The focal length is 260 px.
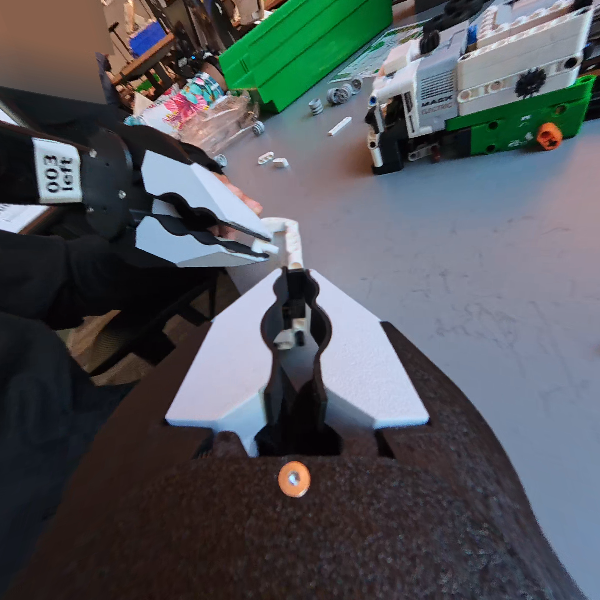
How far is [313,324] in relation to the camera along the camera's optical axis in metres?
0.107

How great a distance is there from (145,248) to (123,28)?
6942mm

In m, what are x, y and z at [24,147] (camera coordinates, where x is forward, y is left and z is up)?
(0.153, 0.162, 0.089)

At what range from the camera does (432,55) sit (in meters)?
0.175

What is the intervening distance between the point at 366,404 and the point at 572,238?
150 millimetres

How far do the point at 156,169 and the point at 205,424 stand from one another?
0.164m

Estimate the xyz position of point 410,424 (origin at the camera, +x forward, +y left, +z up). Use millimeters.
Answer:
(63, -26, -30)

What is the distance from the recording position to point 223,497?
4.7 cm

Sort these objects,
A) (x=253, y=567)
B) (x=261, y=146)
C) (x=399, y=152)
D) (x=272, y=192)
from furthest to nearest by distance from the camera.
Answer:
1. (x=261, y=146)
2. (x=272, y=192)
3. (x=399, y=152)
4. (x=253, y=567)

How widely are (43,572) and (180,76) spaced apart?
5.068ft

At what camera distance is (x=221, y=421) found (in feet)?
0.208

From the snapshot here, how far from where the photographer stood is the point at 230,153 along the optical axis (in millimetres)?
475

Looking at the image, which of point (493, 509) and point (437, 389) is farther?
point (437, 389)

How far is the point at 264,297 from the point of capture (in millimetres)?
108

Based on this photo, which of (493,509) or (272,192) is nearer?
(493,509)

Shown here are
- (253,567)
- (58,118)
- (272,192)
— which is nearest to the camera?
(253,567)

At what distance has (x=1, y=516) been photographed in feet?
0.534

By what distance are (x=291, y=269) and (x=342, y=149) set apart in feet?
0.744

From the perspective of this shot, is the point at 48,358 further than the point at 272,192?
No

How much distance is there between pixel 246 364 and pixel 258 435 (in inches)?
3.60

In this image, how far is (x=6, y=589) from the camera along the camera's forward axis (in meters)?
0.149

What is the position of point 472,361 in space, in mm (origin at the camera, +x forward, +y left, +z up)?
(123, -81, -29)

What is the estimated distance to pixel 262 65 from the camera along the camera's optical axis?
1.371 ft
